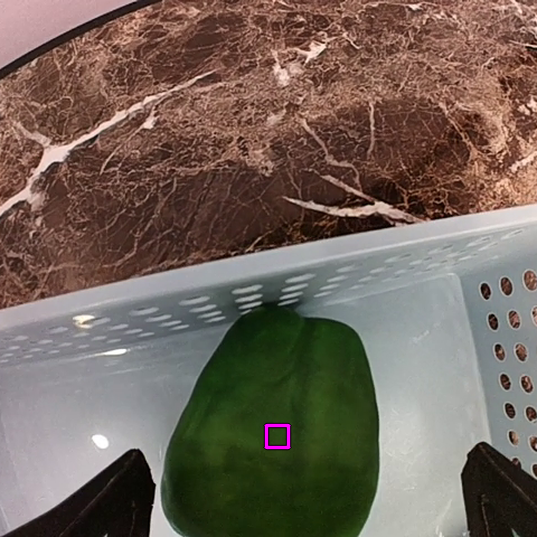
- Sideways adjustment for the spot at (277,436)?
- Left: 0.3 inches
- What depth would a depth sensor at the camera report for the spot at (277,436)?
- 3.9 inches
